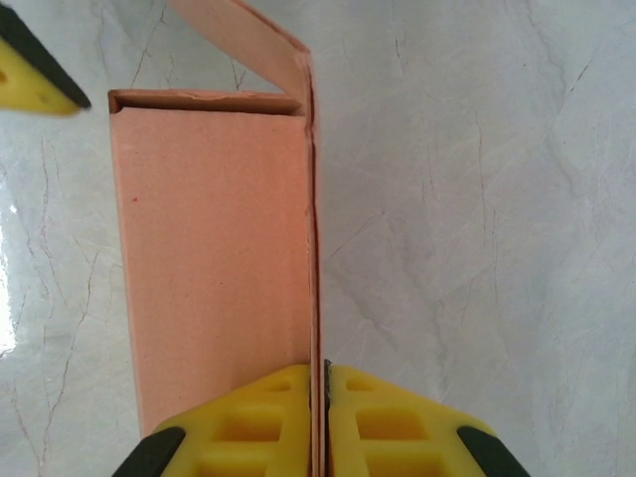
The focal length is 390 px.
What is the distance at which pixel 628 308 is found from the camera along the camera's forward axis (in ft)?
0.838

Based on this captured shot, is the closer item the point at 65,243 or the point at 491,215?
the point at 65,243

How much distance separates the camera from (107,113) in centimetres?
16.2

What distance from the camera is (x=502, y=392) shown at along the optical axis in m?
0.238

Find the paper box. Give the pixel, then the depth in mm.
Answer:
[214, 248], 79 mm

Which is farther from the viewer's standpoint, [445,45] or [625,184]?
[625,184]

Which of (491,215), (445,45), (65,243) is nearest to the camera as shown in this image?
(65,243)

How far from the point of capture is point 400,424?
0.229ft

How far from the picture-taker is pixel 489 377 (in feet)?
0.766

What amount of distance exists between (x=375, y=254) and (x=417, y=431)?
141 mm

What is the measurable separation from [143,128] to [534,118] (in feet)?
0.708

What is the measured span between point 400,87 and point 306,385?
0.530 ft

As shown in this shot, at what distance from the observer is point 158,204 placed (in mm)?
75

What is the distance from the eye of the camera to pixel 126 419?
7.16 inches

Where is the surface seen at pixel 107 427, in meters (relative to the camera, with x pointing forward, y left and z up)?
(0.180, 0.096, -0.088)

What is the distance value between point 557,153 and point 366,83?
12.3cm

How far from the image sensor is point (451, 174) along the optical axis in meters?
0.207

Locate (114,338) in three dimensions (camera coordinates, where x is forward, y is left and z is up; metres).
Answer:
(0.175, 0.090, -0.045)
